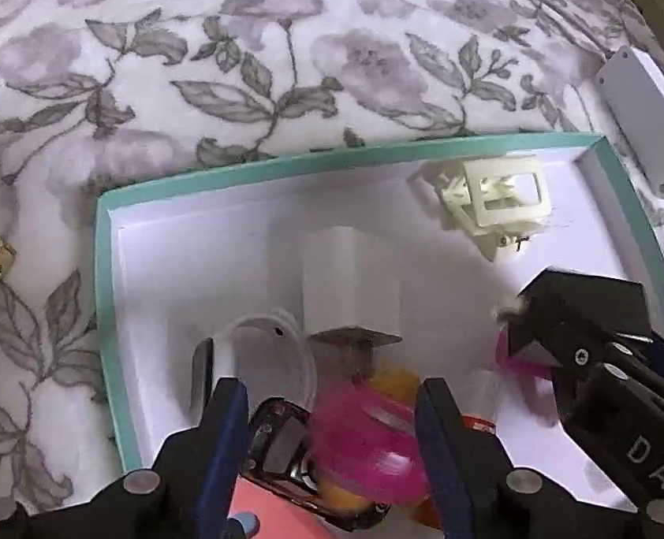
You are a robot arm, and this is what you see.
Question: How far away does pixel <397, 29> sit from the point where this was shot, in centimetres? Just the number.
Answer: 29.3

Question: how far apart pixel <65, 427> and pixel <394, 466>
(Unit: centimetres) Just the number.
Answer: 14.4

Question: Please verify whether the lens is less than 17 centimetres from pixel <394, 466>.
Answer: yes

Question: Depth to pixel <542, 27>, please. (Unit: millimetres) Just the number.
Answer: 335

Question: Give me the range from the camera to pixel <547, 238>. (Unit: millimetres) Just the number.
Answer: 256

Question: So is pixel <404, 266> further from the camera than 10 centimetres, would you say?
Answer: yes

